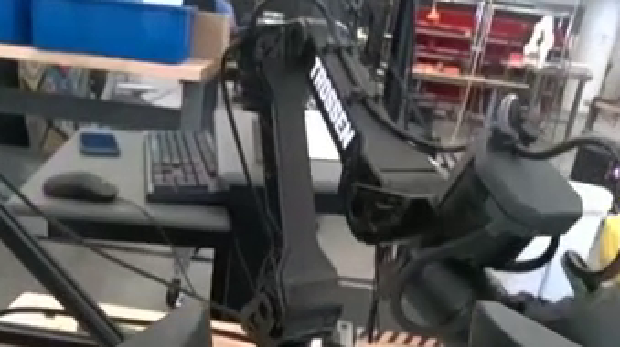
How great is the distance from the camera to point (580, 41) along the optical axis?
15.927ft

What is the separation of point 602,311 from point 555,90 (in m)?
4.956

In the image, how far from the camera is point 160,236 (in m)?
0.961

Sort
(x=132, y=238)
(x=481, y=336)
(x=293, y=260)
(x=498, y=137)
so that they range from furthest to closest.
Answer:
(x=132, y=238) → (x=293, y=260) → (x=498, y=137) → (x=481, y=336)

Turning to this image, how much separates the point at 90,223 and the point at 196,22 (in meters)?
1.643

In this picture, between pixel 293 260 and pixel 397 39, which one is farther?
pixel 397 39

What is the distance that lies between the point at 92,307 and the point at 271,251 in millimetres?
195

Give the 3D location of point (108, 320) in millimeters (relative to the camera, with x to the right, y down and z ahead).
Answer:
(-209, 153, 596)

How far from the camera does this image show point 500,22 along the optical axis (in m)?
4.978

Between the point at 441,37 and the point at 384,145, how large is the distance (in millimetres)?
4767

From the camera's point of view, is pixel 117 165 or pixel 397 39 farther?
pixel 397 39

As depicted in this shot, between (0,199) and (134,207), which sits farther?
(134,207)

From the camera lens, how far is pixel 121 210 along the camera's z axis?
964 mm

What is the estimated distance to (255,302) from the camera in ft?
1.967

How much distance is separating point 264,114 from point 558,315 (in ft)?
1.113

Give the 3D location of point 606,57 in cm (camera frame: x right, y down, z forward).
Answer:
(230.0, -89.0, 479.0)

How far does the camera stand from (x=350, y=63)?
1.670ft

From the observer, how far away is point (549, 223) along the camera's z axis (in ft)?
1.105

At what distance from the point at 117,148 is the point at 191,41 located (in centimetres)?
120.2

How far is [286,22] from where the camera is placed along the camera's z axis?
551mm

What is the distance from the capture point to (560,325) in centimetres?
33.3

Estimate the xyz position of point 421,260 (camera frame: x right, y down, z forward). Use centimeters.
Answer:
(7.3, 5.8, 39.0)

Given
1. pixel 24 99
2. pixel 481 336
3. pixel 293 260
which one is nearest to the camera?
pixel 481 336
